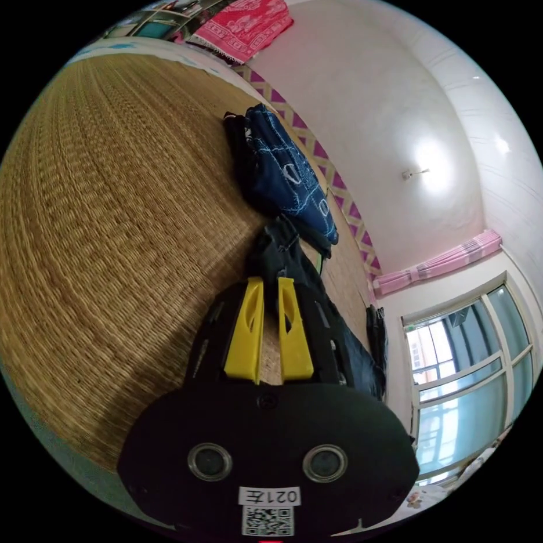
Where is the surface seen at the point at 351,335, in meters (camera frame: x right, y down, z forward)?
(0.254, 0.203, 0.462)

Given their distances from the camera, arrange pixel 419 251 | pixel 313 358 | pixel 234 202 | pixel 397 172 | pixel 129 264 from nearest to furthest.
pixel 313 358, pixel 129 264, pixel 234 202, pixel 397 172, pixel 419 251

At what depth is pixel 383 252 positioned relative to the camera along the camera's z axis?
189.8cm

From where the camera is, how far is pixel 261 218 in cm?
25.0

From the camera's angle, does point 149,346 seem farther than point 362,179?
No

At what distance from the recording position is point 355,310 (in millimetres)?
675

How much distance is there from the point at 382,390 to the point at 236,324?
3.407 ft

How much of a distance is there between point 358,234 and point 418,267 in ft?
3.04

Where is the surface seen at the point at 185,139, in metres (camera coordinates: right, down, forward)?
(-0.121, -0.186, 0.168)

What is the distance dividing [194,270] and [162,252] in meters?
0.03

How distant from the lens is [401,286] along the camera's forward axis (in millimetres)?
1723

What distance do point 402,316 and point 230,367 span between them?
216.9cm

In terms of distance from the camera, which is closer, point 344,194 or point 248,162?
point 248,162

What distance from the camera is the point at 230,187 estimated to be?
0.21 metres

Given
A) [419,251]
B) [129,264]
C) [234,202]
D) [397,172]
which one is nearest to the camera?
[129,264]

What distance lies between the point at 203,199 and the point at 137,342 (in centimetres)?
15.6

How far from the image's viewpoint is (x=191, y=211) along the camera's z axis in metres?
0.15

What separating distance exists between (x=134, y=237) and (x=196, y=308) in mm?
76

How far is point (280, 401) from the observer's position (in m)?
0.04

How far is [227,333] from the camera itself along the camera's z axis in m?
0.08

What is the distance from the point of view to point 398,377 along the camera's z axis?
1069 mm

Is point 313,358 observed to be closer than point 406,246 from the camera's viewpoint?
Yes

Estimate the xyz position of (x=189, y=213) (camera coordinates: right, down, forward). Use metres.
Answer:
(-0.083, -0.059, 0.148)
